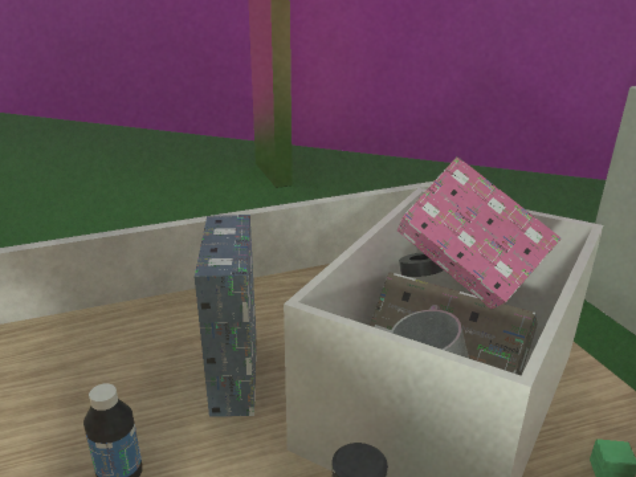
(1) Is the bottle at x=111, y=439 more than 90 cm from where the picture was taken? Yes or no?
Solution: no
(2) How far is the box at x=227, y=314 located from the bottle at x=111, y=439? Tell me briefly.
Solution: Looks like 19 cm.
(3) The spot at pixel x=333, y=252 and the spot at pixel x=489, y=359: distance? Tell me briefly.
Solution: approx 47 cm
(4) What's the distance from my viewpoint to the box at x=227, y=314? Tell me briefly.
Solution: 74 cm.
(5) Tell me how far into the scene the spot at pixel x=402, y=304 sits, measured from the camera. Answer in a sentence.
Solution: I'd estimate 83 cm.
